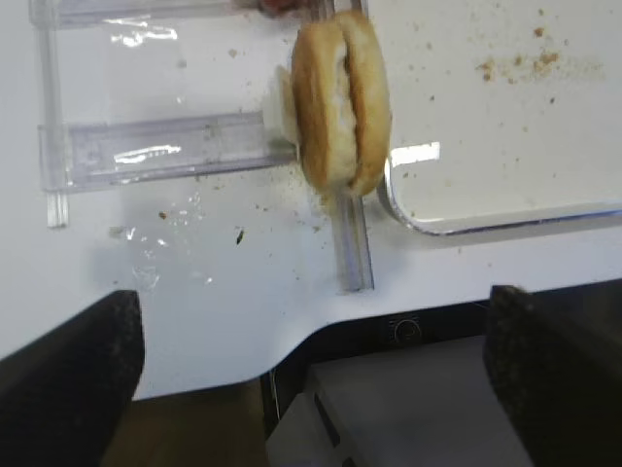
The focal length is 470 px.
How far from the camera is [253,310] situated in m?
0.287

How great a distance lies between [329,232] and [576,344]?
0.214 meters

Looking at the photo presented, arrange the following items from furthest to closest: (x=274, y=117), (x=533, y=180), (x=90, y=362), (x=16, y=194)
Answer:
1. (x=533, y=180)
2. (x=16, y=194)
3. (x=274, y=117)
4. (x=90, y=362)

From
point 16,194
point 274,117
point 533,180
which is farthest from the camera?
point 533,180

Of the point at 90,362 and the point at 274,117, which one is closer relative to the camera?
the point at 90,362

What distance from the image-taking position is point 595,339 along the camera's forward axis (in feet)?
0.295

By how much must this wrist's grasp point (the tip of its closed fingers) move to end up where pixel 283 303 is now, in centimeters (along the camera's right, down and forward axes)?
(-1.9, 2.8, 16.8)

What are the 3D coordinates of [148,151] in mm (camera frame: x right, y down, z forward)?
(-100, -36, 292)

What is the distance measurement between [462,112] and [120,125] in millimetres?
216

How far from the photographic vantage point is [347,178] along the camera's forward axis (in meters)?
0.237

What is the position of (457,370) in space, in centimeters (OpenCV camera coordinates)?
(18.6, 20.4, 61.5)

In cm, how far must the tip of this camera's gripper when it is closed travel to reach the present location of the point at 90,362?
5.2

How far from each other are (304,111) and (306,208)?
0.069 meters

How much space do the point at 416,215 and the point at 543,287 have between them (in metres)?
0.094

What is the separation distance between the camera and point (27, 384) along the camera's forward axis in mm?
75

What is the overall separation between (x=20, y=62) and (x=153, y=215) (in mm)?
123

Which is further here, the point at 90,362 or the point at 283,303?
the point at 283,303

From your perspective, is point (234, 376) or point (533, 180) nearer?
point (234, 376)

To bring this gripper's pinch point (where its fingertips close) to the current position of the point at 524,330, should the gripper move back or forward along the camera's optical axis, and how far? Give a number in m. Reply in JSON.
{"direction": "back", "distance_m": 0.020}

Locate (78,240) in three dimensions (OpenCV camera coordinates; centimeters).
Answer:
(-13.7, 1.7, 28.1)

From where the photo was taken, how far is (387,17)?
0.315m

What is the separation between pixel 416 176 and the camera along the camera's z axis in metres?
0.304

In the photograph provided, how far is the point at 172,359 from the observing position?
0.279 meters

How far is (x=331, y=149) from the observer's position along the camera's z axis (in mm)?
224

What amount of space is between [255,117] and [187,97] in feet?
0.143

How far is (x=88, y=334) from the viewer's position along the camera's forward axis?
9.4 centimetres

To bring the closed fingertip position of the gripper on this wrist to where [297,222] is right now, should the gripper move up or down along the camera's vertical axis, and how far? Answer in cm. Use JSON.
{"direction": "up", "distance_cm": 2.1}
